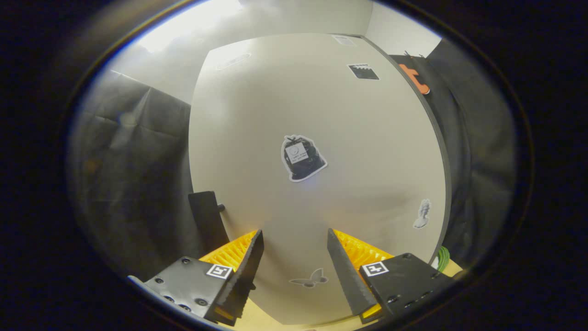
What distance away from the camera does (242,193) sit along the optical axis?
0.516 feet

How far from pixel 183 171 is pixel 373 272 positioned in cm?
86.5

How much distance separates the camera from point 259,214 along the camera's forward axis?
154 mm

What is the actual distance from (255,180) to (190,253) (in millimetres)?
740

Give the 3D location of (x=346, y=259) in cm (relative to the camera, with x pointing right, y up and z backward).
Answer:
(3.4, -7.2, -8.6)

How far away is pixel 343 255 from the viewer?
9.3 centimetres

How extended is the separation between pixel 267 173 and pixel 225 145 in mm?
66

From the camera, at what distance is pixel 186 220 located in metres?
0.558

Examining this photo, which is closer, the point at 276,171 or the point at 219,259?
the point at 219,259

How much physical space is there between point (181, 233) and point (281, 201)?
721 millimetres

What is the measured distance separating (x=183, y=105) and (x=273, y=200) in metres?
0.969

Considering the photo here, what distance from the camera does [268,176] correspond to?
0.157m

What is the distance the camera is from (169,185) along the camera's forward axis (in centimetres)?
53.1

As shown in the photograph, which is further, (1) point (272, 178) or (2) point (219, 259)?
(1) point (272, 178)

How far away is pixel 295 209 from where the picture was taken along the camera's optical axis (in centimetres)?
15.2

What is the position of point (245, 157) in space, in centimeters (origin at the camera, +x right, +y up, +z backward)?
(-5.9, 1.7, -16.1)

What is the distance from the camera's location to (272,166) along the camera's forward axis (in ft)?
0.519

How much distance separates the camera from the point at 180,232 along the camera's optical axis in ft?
1.638

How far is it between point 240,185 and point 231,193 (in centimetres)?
1.5

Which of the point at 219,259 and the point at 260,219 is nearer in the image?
the point at 219,259

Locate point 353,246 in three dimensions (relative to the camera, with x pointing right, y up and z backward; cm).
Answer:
(4.6, -7.2, -10.6)
